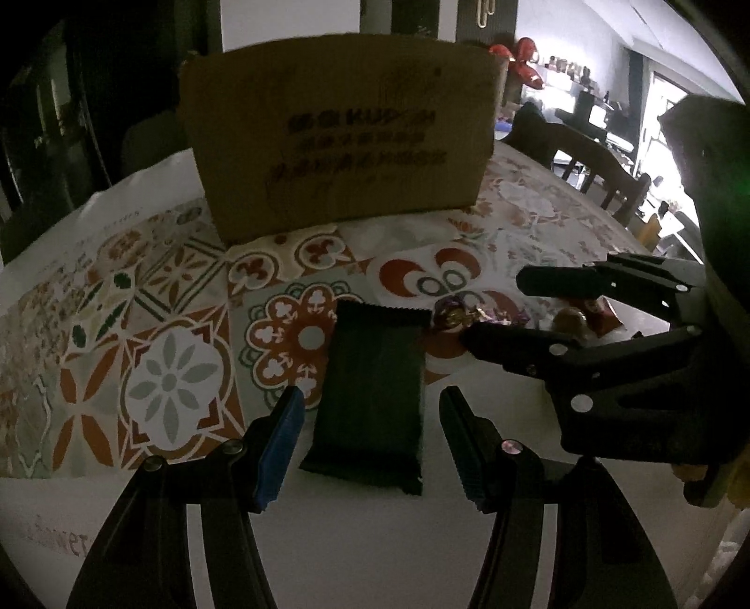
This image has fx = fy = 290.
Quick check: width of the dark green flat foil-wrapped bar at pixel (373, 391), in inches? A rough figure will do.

around 2 inches

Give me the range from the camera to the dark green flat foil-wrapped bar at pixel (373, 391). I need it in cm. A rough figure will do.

around 13 centimetres

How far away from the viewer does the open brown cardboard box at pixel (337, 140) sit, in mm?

around 166 millimetres

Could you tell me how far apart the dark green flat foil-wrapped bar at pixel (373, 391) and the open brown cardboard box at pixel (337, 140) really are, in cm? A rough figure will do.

around 16 centimetres

